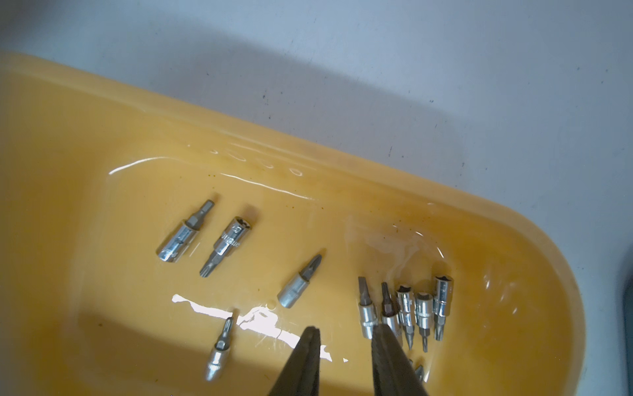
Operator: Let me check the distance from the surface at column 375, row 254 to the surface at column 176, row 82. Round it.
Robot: Roughly 16 centimetres.
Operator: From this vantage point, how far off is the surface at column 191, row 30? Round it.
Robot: The depth is 13 centimetres.
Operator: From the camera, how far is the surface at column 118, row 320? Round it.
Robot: About 13 centimetres from the camera.
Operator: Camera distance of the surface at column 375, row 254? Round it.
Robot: Somewhere near 14 centimetres.
